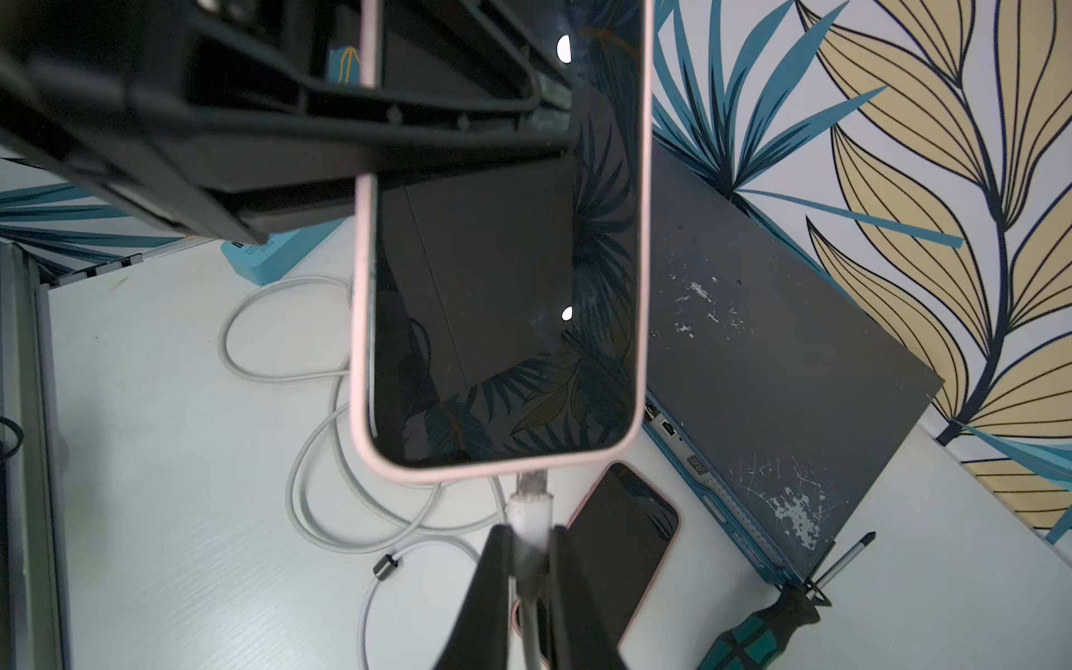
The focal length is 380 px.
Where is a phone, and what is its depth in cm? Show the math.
Pixel: (623, 524)
Edge pixels: (568, 526), (656, 573)
Span in pixels = √((656 - 568)² + (573 - 526)²) = 100 px
True span ≈ 7.7 cm
Distance from the camera = focal length · true span / span in pixels = 380 · 7.7 / 100 = 29.3 cm
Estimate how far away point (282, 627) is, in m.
0.261
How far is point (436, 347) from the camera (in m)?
0.089
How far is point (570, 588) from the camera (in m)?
0.072
